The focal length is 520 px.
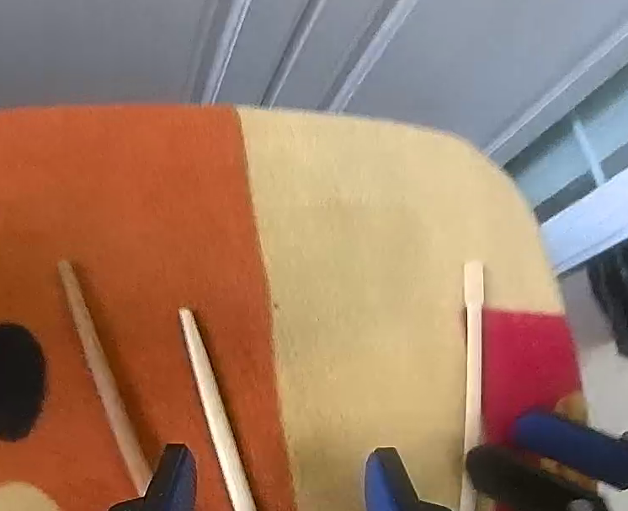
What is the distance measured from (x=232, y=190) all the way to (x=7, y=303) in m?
0.091

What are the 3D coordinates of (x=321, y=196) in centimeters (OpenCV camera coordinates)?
(0.3, -2.4, 20.8)

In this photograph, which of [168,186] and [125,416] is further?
[168,186]

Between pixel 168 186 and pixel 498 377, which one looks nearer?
pixel 168 186

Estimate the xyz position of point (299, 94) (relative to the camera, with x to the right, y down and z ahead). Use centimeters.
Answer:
(-1.6, -19.7, 61.3)

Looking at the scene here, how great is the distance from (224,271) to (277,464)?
0.224 ft

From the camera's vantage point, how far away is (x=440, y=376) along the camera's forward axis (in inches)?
7.71

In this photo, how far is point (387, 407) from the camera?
0.182m

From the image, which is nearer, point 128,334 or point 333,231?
point 128,334

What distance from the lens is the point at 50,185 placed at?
0.554 feet

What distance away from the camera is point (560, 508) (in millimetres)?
132

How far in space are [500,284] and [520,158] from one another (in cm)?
74.6

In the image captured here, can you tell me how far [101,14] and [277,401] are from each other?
0.427m

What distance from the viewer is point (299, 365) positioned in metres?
0.176

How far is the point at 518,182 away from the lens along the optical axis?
90.1 cm

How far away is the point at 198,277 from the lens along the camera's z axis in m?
0.176

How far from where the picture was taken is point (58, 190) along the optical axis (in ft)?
0.556

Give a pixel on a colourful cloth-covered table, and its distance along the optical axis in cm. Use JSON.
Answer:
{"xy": [353, 225], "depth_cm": 20.8}
